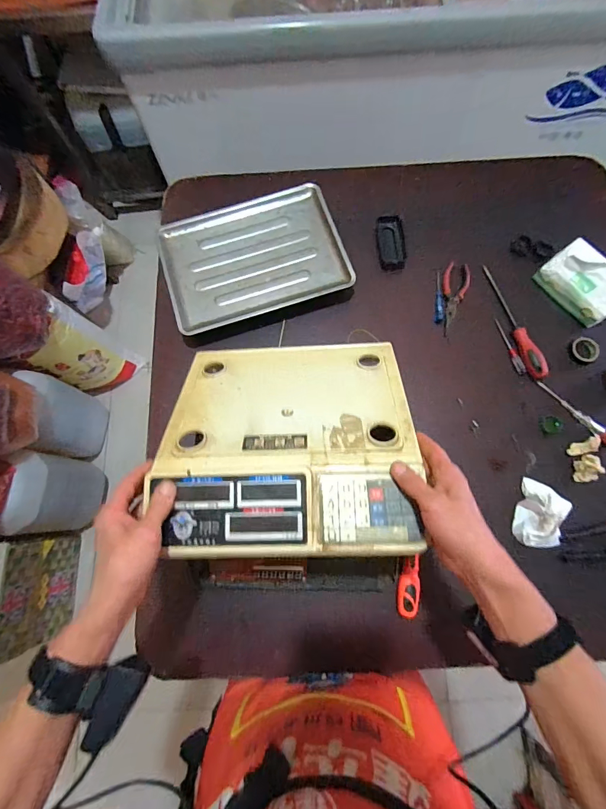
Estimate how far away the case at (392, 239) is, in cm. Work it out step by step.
Edge pixels: (387, 215), (393, 271)
True size ~ 11.3 cm
Apparent size = sqrt((393 - 387)**2 + (271 - 215)**2) = 56 px
Focal length ~ 380 px
Depth = focal length * true size / apparent size = 380 * 11.3 / 56 = 76.7 cm
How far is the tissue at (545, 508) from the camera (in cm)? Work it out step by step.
Edge pixels: (548, 485), (526, 547)
True size ~ 10.6 cm
Apparent size = sqrt((548 - 526)**2 + (547 - 485)**2) = 66 px
Depth = focal length * true size / apparent size = 380 * 10.6 / 66 = 61.0 cm
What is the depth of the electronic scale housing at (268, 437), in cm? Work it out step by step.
Edge pixels: (146, 475), (423, 475)
True size ~ 38.6 cm
Apparent size = 423 - 146 = 277 px
Depth = focal length * true size / apparent size = 380 * 38.6 / 277 = 53.0 cm
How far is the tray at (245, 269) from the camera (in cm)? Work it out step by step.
Edge pixels: (166, 284), (338, 233)
True size ~ 34.9 cm
Apparent size = sqrt((338 - 166)**2 + (284 - 233)**2) = 179 px
Depth = focal length * true size / apparent size = 380 * 34.9 / 179 = 74.1 cm
